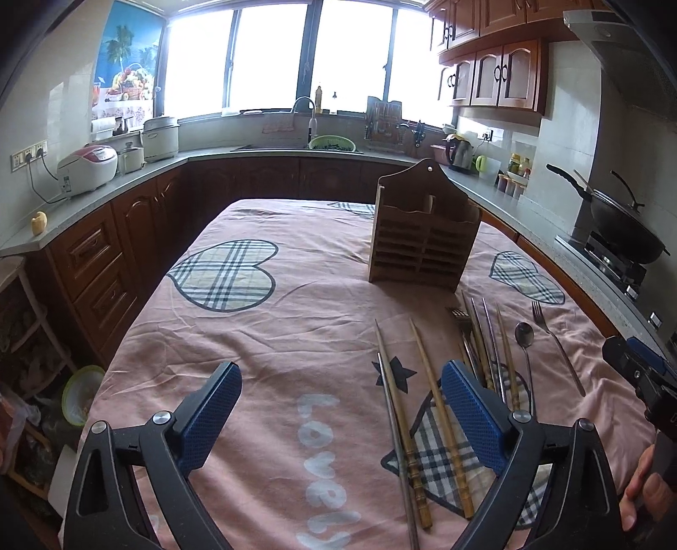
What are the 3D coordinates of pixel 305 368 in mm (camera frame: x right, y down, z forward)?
(-32, 80, 249)

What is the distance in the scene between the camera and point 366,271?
1.346ft

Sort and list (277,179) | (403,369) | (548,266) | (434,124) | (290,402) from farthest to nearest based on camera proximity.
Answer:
(434,124) → (277,179) → (548,266) → (403,369) → (290,402)

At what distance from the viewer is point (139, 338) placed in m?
0.241

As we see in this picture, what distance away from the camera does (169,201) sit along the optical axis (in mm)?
1074

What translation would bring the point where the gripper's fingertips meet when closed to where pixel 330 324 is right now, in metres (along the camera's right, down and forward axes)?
(-0.009, 0.010, 0.173)

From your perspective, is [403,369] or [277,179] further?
[277,179]

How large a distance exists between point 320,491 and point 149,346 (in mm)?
231

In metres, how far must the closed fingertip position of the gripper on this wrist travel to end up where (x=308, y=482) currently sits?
0.118

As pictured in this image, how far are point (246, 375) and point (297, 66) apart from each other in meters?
2.162

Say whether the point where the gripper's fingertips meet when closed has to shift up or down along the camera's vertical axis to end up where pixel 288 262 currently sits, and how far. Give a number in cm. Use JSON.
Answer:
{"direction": "up", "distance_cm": 7.0}

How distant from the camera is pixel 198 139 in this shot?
66.15 inches

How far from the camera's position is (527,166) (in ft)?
3.688

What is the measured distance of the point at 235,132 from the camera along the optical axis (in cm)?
169.6

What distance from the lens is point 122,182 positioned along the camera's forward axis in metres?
0.752

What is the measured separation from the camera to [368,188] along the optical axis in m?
1.503

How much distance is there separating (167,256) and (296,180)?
0.833 metres

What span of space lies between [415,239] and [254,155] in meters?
1.337

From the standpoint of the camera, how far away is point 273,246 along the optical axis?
17.99 inches

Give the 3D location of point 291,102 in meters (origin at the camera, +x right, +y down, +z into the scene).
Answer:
(-0.358, -1.398, 1.655)

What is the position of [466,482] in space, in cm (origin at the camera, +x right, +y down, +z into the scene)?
(10.2, 15.7, 15.0)

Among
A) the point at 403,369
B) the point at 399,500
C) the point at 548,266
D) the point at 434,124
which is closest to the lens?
the point at 399,500

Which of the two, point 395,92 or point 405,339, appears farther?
point 395,92

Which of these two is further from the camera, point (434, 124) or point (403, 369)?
point (434, 124)

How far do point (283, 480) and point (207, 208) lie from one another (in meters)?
1.659

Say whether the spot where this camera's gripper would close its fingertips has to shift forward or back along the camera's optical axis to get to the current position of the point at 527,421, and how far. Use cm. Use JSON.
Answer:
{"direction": "back", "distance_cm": 7.4}

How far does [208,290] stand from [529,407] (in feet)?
1.377
